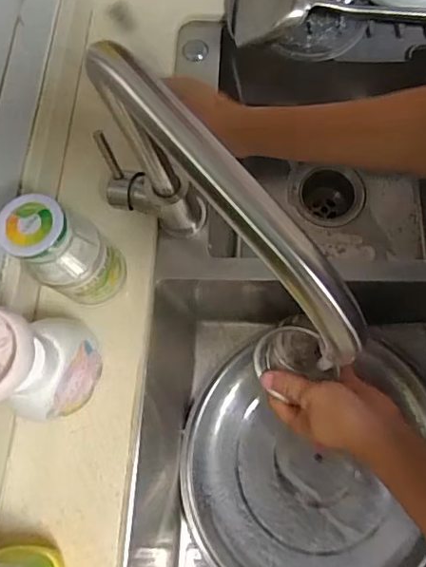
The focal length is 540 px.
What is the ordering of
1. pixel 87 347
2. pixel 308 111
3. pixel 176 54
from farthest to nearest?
pixel 176 54 > pixel 87 347 > pixel 308 111

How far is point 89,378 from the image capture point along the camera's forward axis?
522mm

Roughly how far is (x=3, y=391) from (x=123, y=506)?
203 millimetres

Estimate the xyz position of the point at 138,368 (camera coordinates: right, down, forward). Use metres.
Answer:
(-0.070, 0.078, 0.565)

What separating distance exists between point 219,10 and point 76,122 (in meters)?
0.23

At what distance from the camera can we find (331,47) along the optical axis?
1.968 feet

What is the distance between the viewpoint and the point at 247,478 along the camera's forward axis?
72.0 centimetres

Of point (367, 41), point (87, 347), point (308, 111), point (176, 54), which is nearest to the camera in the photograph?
point (308, 111)

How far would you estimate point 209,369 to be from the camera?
741 millimetres

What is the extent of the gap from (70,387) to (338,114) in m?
0.33

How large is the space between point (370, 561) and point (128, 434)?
1.054 feet

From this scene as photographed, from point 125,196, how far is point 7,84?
0.16 m

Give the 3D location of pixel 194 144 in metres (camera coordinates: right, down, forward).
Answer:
(-0.009, -0.068, 0.257)

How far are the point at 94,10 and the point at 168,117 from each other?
482mm

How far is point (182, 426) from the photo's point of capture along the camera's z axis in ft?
2.41

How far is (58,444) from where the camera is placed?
55.1 centimetres

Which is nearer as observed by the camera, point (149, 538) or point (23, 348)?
point (23, 348)

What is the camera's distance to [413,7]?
0.58m

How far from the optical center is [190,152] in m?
0.26

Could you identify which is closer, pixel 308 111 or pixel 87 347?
pixel 308 111

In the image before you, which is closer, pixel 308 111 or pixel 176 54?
pixel 308 111

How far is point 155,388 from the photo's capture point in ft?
2.41

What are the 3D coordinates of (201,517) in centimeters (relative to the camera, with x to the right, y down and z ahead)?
(-0.8, 27.0, 70.2)
